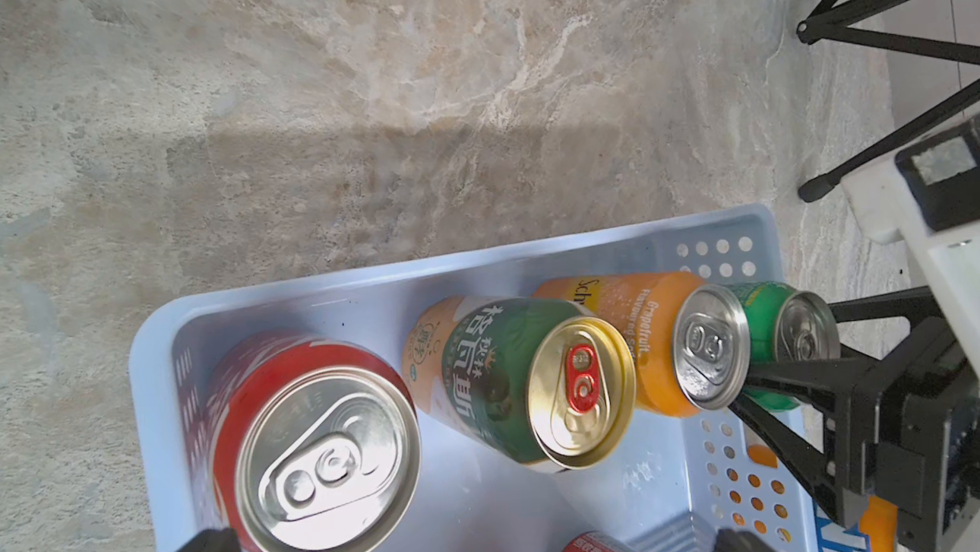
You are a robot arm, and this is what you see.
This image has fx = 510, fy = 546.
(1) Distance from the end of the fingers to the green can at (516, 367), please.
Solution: 9.2 cm
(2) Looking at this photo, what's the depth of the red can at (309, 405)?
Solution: 14.5 cm
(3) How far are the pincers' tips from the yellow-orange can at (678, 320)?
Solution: 15.2 cm
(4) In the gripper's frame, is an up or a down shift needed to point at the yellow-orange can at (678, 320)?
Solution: down
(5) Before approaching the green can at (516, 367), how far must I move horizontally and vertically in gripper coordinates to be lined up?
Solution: right 1.4 cm, down 2.9 cm
